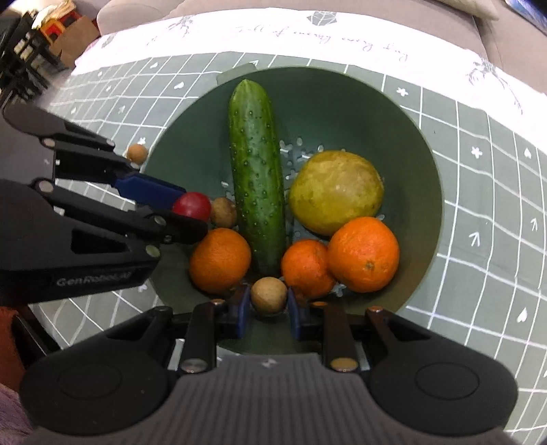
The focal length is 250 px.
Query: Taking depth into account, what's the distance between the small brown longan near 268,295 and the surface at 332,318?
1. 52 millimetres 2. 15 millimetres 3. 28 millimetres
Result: 1. 52 millimetres
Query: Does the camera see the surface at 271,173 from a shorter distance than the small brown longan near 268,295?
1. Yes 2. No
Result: 2. No
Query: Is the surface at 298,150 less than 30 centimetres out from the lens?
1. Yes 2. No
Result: 1. Yes
